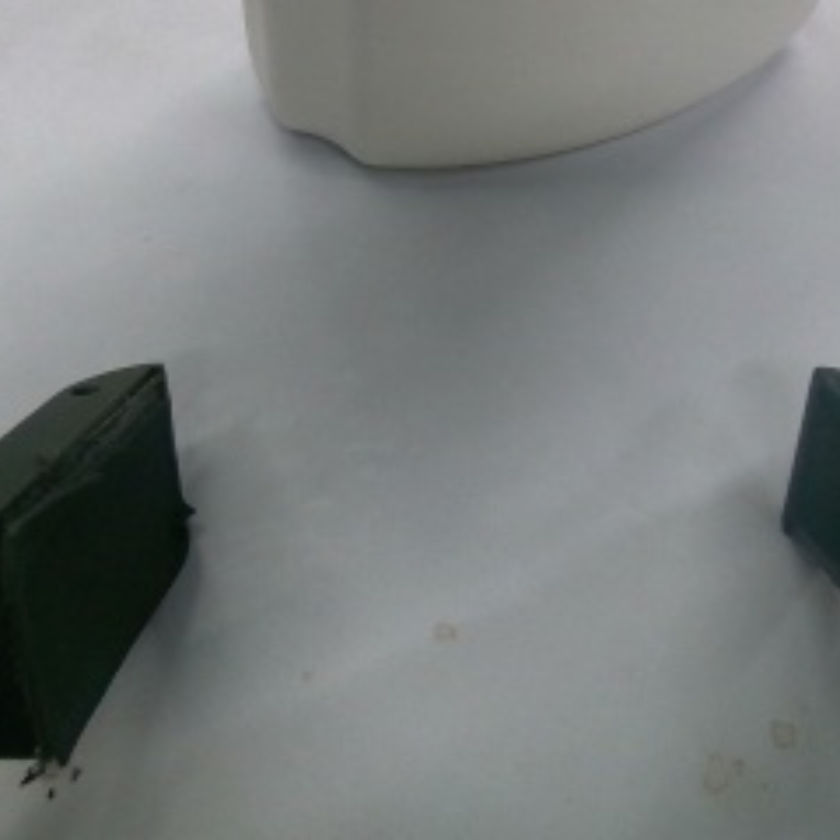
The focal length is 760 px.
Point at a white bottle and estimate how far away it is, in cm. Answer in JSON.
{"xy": [439, 82], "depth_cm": 11.1}
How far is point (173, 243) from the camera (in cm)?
12.0
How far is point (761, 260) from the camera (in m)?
0.121
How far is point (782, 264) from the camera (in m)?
0.121
